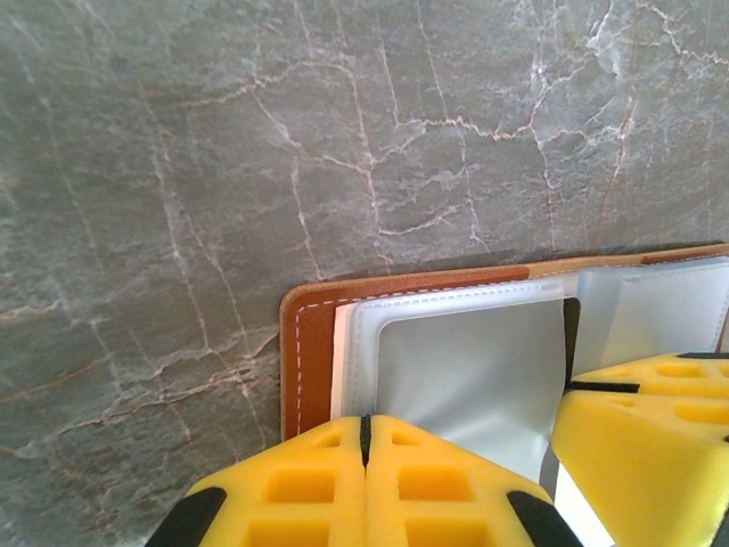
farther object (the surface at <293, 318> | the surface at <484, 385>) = the surface at <484, 385>
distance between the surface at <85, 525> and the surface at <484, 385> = 3in
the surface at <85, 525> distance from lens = 3in
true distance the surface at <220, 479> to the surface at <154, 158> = 2in
